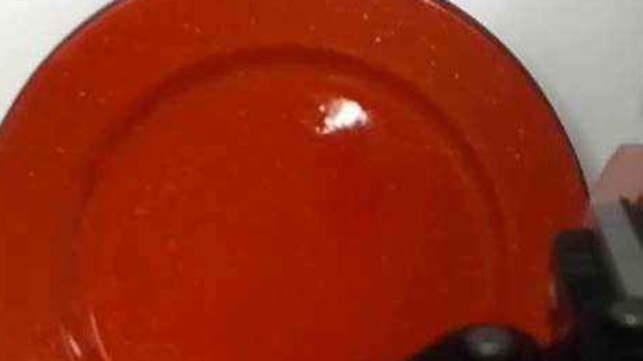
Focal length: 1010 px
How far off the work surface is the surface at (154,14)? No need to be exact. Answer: approx. 2 centimetres
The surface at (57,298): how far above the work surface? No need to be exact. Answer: approx. 2 centimetres
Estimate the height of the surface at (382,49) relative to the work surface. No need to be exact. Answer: approx. 2 centimetres
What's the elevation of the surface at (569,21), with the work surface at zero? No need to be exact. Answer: approx. 0 centimetres
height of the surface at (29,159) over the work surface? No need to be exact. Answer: approx. 2 centimetres
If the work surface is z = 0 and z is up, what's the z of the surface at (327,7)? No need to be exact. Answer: approx. 2 centimetres
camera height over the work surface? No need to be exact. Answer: approx. 45 centimetres
